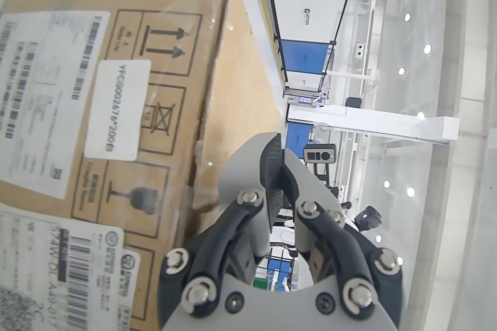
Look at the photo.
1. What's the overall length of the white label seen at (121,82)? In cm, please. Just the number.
5.0
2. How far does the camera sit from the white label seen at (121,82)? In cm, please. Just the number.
10.4
